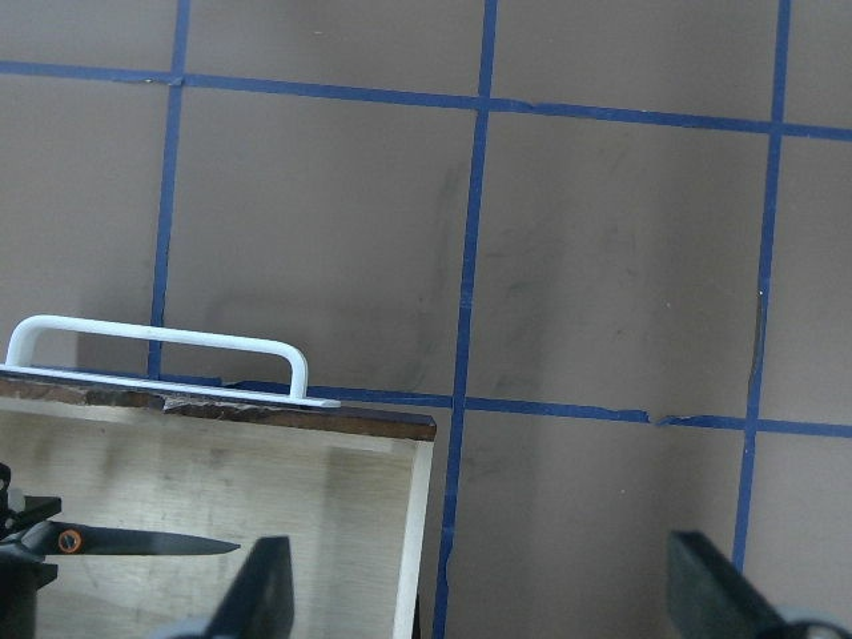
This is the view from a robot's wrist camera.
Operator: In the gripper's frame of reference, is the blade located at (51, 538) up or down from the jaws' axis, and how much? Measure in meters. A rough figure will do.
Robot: 0.06 down
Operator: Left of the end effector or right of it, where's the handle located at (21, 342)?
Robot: left
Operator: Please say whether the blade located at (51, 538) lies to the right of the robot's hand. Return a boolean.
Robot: False
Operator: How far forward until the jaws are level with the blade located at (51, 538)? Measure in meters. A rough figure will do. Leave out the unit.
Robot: 0.13
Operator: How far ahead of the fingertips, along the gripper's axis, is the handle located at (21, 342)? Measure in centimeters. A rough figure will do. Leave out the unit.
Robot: 19
